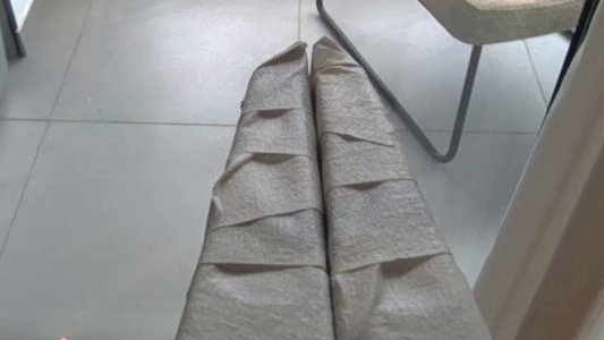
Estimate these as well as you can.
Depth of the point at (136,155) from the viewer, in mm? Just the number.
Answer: 1595
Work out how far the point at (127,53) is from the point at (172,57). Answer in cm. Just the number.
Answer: 11.7
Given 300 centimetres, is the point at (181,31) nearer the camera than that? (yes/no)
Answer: yes
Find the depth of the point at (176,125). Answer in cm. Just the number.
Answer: 165.2
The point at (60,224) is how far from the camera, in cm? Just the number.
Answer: 146.0
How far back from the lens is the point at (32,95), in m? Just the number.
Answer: 1.690
